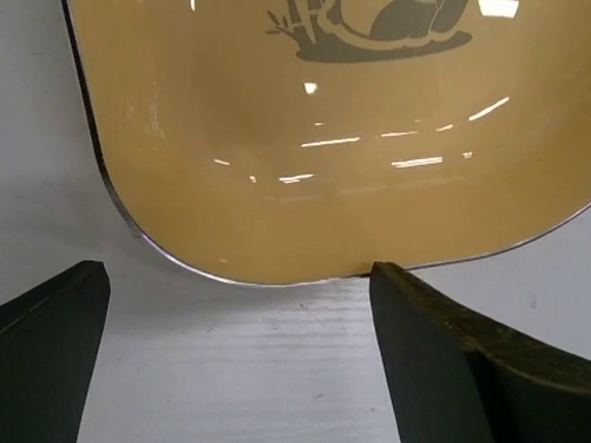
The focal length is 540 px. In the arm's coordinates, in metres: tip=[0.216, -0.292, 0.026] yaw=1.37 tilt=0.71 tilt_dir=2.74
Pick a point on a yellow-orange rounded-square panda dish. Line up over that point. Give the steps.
Yellow-orange rounded-square panda dish: at (346, 71)
Where the gripper would land: (235, 273)
Offset right in the image ≈ 0.033 m
Offset up in the image ≈ 0.055 m
Image right, in the arm's axes = (cos(yaw), sin(yaw)) = (cos(1.37), sin(1.37)) = (0.199, 0.980)
Image up, in the arm's axes = (-sin(yaw), cos(yaw)) = (-0.980, 0.199)
Move = offset right * image right + offset up * image up = 0.033 * (0.199, 0.980) + 0.055 * (-0.980, 0.199) = (-0.047, 0.043) m
New position = tip + move = (0.216, -0.292) + (-0.047, 0.043) = (0.169, -0.249) m
Distance to move = sqrt((-0.047)^2 + 0.043^2) = 0.064 m
Lined up already (within 0.02 m)? 0.064 >= 0.02, so no
